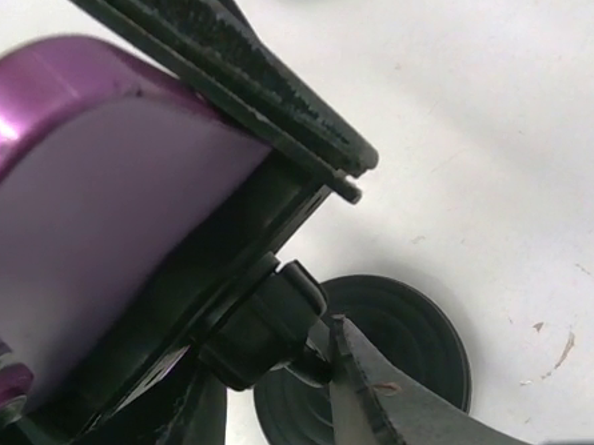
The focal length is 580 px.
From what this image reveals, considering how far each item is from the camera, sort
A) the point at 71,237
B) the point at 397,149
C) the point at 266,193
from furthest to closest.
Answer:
the point at 397,149, the point at 266,193, the point at 71,237

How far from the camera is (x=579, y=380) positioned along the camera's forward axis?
0.867 ft

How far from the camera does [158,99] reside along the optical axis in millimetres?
63

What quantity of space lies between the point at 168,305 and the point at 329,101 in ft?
1.002

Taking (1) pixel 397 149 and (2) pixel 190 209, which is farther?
(1) pixel 397 149

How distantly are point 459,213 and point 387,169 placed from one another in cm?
5.2

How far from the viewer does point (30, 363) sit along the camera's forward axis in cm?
8.0

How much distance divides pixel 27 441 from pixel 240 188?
0.055m

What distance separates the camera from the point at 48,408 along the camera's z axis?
97 millimetres

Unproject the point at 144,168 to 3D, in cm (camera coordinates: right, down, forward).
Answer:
(-1.8, -0.6, 6.9)

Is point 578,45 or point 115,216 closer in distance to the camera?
point 115,216

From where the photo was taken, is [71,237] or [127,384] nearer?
[71,237]

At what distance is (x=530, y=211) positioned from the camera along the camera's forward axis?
1.006 ft

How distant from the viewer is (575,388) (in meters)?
0.264

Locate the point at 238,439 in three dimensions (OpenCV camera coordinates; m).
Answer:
(-0.008, 0.028, 0.072)

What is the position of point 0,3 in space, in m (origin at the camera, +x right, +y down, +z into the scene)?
(-0.293, -0.216, 0.574)

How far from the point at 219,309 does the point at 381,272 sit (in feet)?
0.747

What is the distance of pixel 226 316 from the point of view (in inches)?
4.16

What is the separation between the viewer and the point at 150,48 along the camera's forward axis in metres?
0.071

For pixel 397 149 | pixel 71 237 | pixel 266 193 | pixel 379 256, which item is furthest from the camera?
pixel 397 149

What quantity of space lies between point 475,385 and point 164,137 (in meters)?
0.252

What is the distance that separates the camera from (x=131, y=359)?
98 millimetres

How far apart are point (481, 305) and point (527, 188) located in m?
0.070
